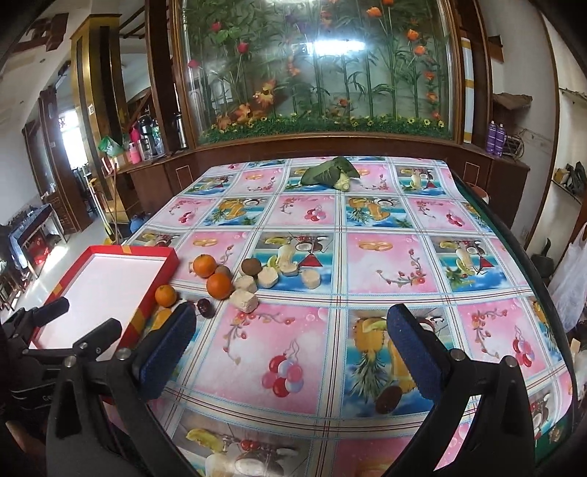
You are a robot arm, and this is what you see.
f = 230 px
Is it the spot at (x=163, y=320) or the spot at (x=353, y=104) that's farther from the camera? spot at (x=353, y=104)
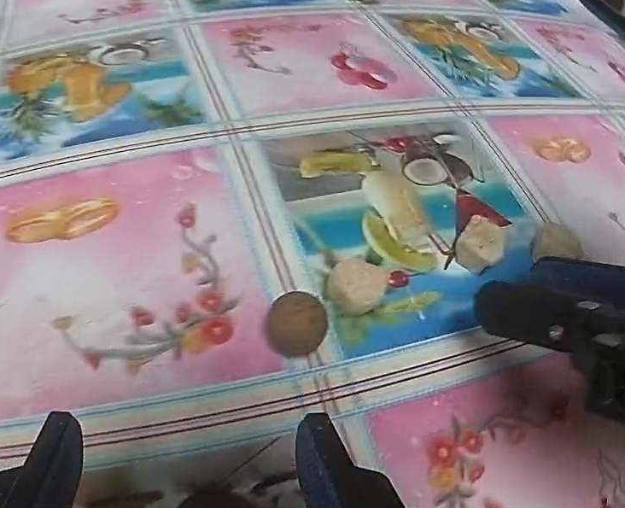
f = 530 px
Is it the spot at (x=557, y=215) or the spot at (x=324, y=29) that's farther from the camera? spot at (x=324, y=29)
